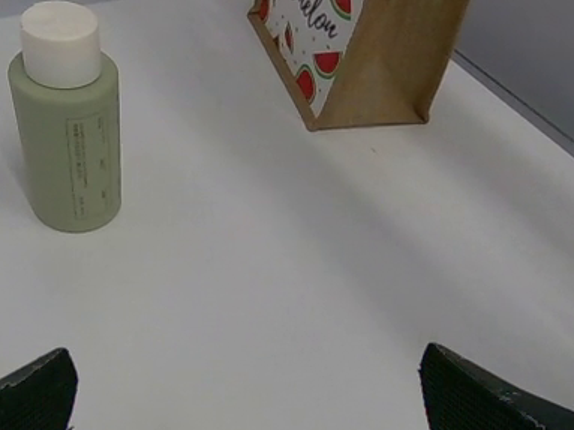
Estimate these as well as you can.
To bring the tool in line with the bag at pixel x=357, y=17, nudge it right.
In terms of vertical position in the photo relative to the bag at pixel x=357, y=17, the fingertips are further down.
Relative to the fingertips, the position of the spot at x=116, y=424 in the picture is lower.
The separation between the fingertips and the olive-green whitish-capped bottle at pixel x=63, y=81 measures 0.27 m.
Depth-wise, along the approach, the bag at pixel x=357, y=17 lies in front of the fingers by 0.41 m.
